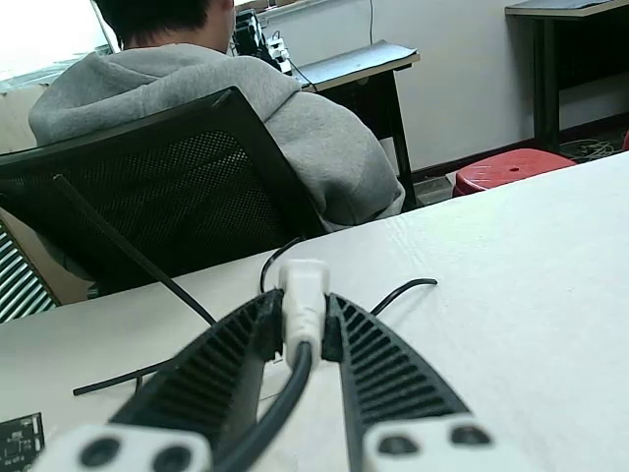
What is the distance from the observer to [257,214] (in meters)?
0.530

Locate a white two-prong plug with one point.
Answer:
(303, 289)

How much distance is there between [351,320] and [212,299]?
33.4cm

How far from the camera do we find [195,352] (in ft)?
0.321

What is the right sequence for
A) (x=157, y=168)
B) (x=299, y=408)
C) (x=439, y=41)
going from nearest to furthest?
(x=299, y=408) → (x=157, y=168) → (x=439, y=41)

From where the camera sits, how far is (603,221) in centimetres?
37.1

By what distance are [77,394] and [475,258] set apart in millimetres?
341

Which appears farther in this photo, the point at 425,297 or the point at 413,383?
the point at 425,297

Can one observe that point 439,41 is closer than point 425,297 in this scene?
No

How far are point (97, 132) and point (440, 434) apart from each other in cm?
47.3

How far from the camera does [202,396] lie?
0.088 metres

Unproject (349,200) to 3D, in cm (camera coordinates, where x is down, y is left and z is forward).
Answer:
(-4.7, -3.1, 56.9)

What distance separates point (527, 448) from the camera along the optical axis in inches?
8.77

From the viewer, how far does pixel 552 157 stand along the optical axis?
1.176 meters

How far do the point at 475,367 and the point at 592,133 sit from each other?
2.227 meters

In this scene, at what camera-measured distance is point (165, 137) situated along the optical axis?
449 millimetres

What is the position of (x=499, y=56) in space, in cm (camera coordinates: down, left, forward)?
(-78.6, -76.1, 194.4)

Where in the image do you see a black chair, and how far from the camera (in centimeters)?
(168, 197), 50.0 centimeters

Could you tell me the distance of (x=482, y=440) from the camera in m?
0.075
